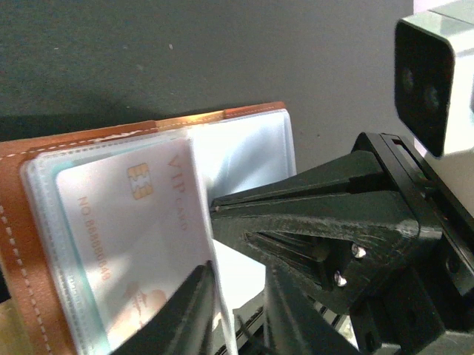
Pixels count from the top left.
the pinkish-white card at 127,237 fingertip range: 4.1 cm.
